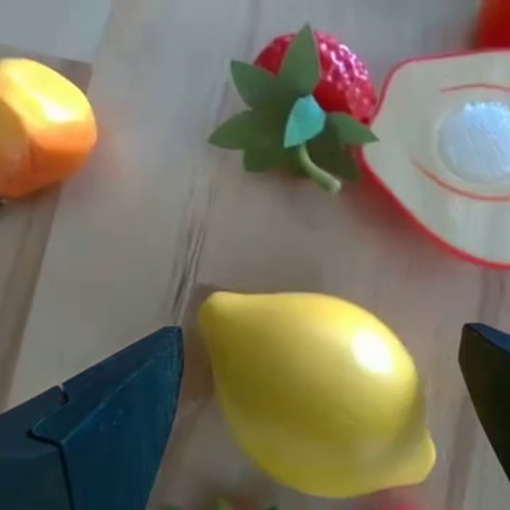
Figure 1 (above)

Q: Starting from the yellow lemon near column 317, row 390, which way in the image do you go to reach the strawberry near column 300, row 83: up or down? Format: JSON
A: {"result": "up"}
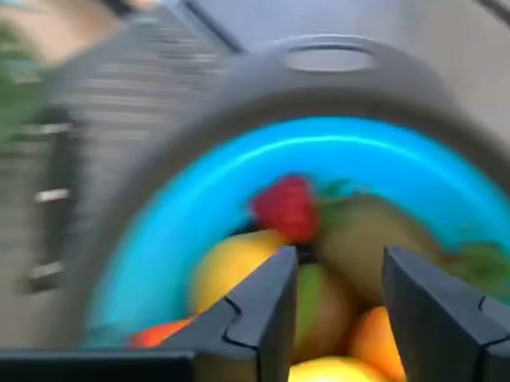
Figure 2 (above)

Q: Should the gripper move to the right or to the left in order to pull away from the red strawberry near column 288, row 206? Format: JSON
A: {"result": "right"}
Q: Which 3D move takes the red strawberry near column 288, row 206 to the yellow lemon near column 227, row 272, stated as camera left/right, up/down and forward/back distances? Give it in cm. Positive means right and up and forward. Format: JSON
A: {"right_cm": -2.6, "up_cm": -2.9, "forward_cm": -0.1}
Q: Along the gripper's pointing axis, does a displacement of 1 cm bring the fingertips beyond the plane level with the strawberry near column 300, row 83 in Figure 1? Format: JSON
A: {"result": false}
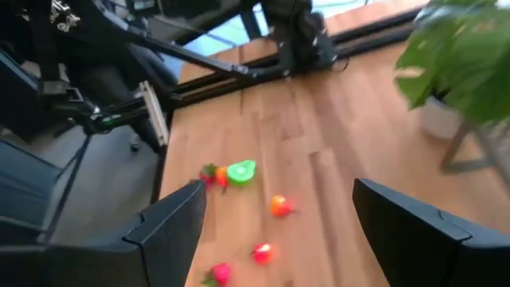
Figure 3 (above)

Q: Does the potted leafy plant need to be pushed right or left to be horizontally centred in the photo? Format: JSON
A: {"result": "left"}
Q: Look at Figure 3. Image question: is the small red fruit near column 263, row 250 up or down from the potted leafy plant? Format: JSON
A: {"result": "down"}
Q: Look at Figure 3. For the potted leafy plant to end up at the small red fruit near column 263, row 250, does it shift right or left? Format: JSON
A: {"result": "left"}
